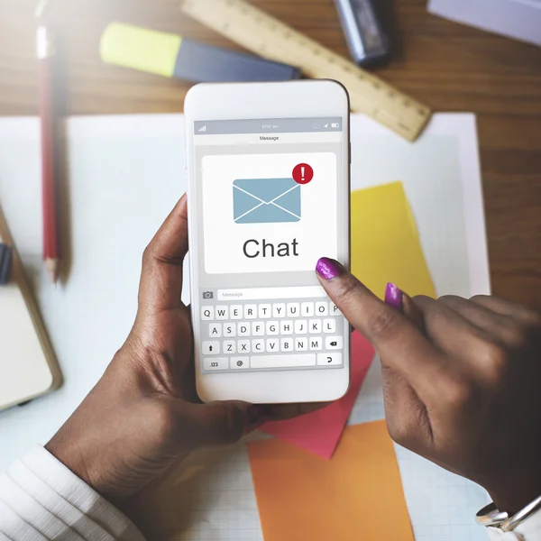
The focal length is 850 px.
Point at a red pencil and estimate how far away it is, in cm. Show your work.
Pixel: (48, 153)
Opposite edges: (44, 25), (53, 283)
Size in the image = √((53 − 44)² + (283 − 25)²) = 258 px
Actual size ≈ 13.4 cm
Depth = focal length × actual size ÷ size in the image = 850 × 13.4 ÷ 258 = 44.1 cm
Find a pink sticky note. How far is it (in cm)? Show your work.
Pixel: (329, 417)
Opposite edges: (298, 446), (373, 349)
Size in the image = √((373 − 298)² + (446 − 349)²) = 123 px
Actual size ≈ 6.1 cm
Depth = focal length × actual size ÷ size in the image = 850 × 6.1 ÷ 123 = 42.2 cm
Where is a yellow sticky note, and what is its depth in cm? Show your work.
Pixel: (388, 242)
Opposite edges: (370, 188), (409, 295)
Size in the image = √((409 − 370)² + (295 − 188)²) = 114 px
Actual size ≈ 6.0 cm
Depth = focal length × actual size ÷ size in the image = 850 × 6.0 ÷ 114 = 44.7 cm
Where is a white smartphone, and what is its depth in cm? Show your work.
Pixel: (269, 237)
Opposite edges: (266, 83), (269, 402)
Size in the image = √((269 − 266)² + (402 − 83)²) = 319 px
Actual size ≈ 14.8 cm
Depth = focal length × actual size ÷ size in the image = 850 × 14.8 ÷ 319 = 39.4 cm
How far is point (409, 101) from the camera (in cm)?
45.8
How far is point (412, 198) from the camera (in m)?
0.453
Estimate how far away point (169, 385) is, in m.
0.390
